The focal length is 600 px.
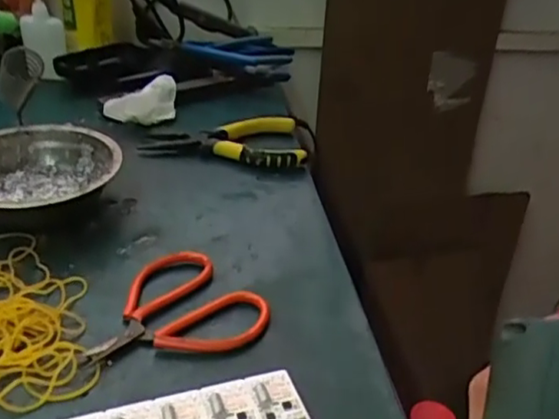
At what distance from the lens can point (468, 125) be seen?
846 millimetres

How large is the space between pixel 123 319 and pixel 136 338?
22mm

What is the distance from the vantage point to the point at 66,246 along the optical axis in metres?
0.425

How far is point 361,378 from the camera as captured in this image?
0.347 metres

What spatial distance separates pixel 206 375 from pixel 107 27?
48.8cm

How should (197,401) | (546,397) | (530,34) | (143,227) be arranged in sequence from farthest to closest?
(530,34), (143,227), (197,401), (546,397)

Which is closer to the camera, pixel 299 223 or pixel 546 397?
pixel 546 397

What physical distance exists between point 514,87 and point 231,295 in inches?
21.27

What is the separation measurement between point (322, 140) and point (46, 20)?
13.59 inches

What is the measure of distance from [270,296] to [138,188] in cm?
15.9

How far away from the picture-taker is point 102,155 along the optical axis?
47.7 cm

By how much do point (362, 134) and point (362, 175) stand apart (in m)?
0.113

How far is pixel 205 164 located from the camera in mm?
521

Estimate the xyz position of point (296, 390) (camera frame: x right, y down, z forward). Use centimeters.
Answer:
(0.9, 10.0, 33.3)

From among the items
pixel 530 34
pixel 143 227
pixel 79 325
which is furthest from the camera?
pixel 530 34

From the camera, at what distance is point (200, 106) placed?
594 millimetres

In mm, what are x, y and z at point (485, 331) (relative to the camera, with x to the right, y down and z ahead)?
(339, 200, 1003)

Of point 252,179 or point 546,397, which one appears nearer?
point 546,397

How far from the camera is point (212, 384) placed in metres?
0.335

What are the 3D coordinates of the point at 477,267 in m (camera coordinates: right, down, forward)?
(0.306, 0.090, 0.943)

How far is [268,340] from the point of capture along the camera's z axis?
0.362 metres

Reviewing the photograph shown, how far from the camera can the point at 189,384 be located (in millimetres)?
332

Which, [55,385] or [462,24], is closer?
[55,385]
